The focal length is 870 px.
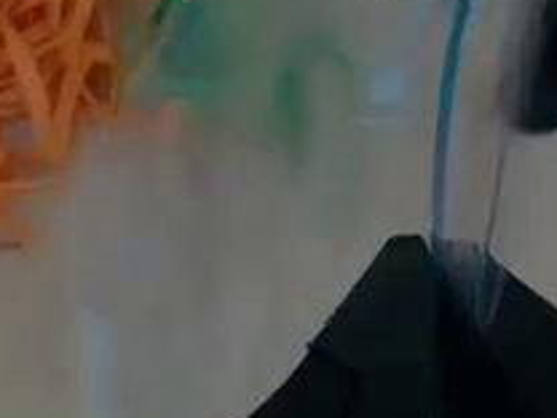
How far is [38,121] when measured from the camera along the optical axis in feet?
0.981

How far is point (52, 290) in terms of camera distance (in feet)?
1.059

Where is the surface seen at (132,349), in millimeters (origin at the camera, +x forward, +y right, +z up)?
(329, -53, -51)

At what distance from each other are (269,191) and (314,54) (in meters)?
0.057

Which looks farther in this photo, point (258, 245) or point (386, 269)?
point (258, 245)

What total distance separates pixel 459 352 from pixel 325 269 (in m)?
0.262

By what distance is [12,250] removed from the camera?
0.320 metres

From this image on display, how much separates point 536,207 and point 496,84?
2.16 inches

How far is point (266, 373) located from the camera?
13.35 inches

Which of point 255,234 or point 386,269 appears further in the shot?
point 255,234

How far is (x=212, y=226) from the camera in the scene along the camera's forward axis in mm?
334

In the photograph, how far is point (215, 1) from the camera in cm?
33.2

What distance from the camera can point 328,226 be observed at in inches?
13.52

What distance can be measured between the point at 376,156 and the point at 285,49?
0.056 m

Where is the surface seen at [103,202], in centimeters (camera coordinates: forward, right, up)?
(32.6, -6.4, 0.3)

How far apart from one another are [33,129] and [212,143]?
0.214ft

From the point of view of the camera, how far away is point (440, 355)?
3.19 inches

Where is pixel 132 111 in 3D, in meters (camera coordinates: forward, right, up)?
(0.325, -0.054, 0.037)

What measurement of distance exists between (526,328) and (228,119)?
26.4 centimetres

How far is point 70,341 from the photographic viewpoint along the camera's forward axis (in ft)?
1.064
